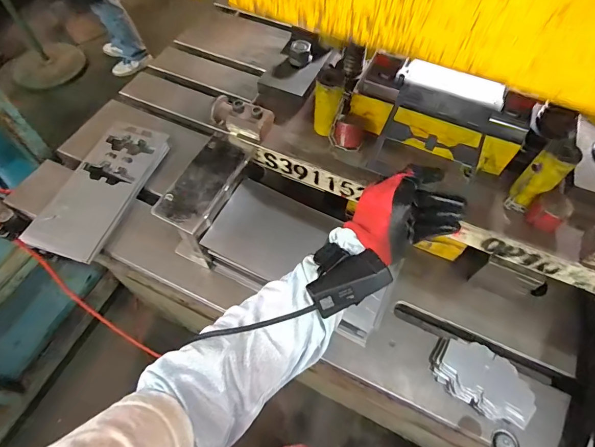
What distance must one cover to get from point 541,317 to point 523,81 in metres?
0.528

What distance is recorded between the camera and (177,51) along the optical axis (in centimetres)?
86.7

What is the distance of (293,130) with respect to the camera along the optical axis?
57.6cm

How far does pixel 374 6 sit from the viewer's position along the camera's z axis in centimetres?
19.1

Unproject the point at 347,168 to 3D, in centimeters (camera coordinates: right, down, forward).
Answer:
(7.3, -8.1, 53.6)

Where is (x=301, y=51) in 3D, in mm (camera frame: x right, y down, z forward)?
(7, -288, 608)

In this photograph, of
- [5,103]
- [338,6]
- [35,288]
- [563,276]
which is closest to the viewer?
[338,6]

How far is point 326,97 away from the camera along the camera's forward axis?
1.649 ft

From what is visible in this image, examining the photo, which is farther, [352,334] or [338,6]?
[352,334]

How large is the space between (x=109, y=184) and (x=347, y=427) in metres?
1.141

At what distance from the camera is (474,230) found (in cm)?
50.2

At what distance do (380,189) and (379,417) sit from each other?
892 millimetres

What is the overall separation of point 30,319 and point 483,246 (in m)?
1.434

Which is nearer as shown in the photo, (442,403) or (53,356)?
(442,403)

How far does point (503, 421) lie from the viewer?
0.492 m

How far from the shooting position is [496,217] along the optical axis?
0.506m

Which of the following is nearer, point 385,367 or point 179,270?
point 385,367

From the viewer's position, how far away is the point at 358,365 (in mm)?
537

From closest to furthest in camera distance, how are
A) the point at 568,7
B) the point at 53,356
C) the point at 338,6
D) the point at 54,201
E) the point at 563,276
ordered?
the point at 568,7 → the point at 338,6 → the point at 563,276 → the point at 54,201 → the point at 53,356

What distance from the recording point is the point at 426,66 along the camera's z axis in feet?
1.723

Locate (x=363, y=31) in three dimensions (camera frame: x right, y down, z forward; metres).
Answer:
(0.038, -0.109, 0.206)

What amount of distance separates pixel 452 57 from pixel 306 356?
0.283 meters

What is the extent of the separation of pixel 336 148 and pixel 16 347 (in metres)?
1.337
